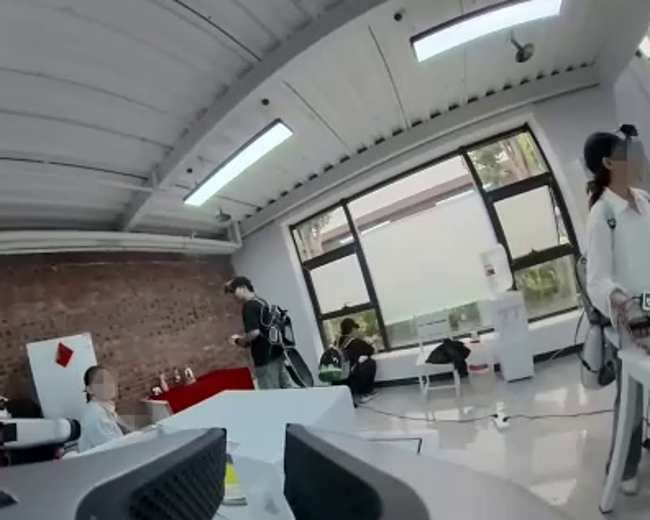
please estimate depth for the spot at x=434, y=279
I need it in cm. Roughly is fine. 313 cm
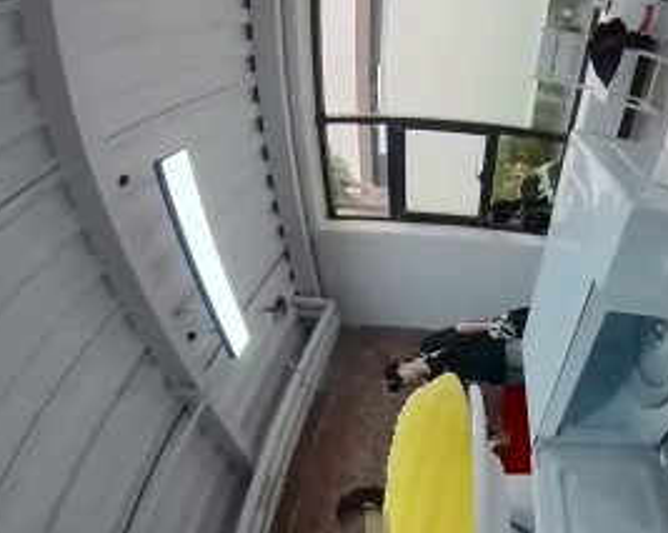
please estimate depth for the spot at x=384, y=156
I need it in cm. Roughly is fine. 361 cm
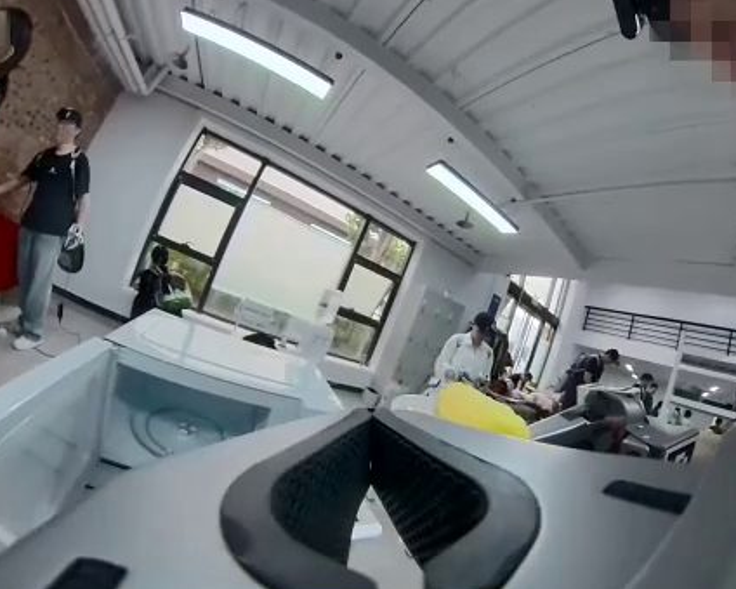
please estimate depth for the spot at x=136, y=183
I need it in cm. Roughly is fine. 224 cm
